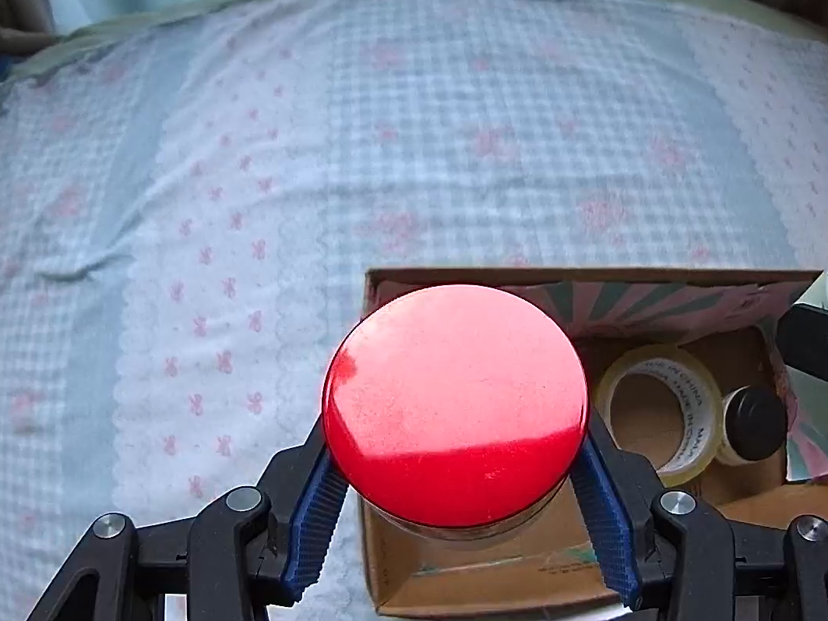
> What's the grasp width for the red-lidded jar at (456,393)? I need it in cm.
5.3 cm wide.
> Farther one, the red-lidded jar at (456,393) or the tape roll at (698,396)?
The tape roll, it's more distant.
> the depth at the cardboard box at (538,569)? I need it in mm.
Looks like 230 mm.
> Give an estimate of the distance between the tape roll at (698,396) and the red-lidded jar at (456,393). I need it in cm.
Around 26.5 cm.
